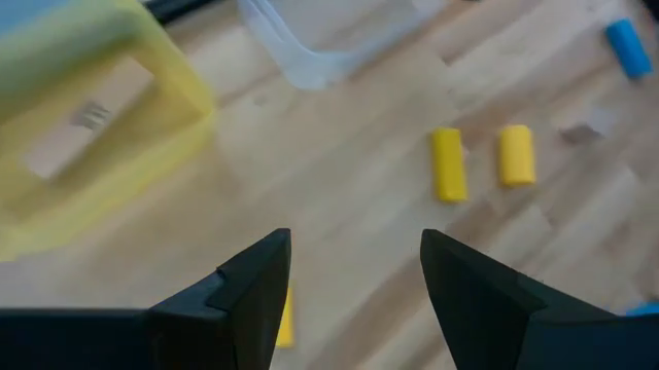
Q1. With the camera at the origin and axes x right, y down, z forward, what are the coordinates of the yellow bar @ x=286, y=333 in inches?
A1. (-1.5, 4.8, 11.1)

